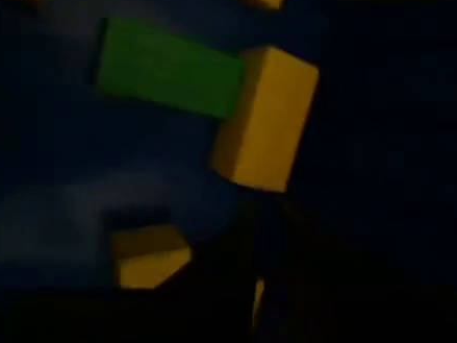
Up or down in the image: which way must the yellow rectangular toy block near (259, 135) move to reach the green block near (161, 70)?
up

To get the green block near (161, 70) over to the yellow rectangular toy block near (259, 135), would it have to go right or left in the image?
right

Quick one: the green block near (161, 70) wider than 0.4 inches? Answer yes or no.
yes

